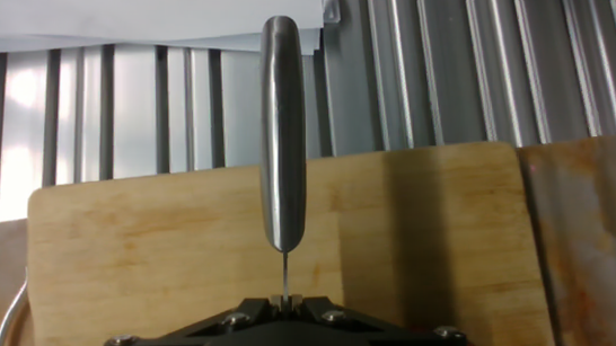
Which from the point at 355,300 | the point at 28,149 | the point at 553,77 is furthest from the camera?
the point at 553,77

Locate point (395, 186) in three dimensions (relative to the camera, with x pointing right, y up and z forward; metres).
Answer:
(0.060, -0.009, 0.353)

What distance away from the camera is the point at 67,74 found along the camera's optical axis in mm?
378

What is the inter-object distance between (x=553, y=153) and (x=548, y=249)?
0.071m

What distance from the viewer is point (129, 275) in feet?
1.086

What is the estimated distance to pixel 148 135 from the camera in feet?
1.218

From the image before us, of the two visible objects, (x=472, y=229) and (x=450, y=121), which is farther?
(x=450, y=121)

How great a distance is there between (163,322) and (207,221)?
70mm

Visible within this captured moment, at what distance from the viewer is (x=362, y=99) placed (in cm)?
38.5

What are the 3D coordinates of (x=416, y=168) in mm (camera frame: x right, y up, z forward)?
(76, 3, 357)

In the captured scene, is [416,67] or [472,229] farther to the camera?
[416,67]

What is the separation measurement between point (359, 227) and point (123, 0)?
0.246 metres

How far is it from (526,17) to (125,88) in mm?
315

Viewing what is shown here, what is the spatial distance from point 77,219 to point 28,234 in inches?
1.27

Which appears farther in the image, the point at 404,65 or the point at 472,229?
the point at 404,65

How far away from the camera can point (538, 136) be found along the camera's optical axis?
1.265 feet

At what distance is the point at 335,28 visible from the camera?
396 mm

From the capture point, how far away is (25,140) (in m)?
0.366

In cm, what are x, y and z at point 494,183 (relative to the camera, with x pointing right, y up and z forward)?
(12.9, -0.7, 35.7)

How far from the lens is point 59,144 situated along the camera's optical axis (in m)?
0.368

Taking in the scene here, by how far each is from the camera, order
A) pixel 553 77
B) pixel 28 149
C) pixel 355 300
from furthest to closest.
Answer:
pixel 553 77
pixel 28 149
pixel 355 300

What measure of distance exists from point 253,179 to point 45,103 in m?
0.168

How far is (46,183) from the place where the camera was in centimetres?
36.1
